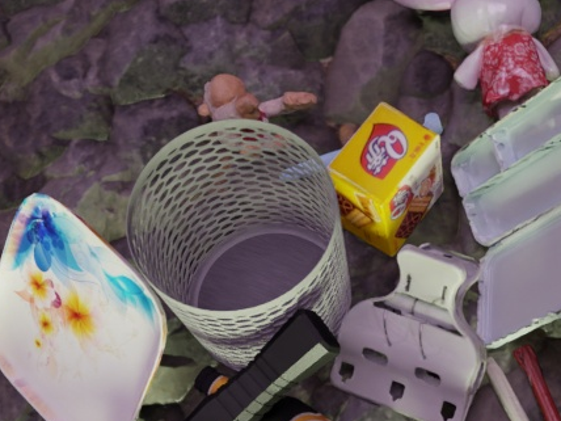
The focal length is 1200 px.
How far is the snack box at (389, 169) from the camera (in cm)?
102.9
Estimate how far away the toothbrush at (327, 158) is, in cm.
109.3
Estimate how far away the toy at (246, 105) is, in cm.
109.1
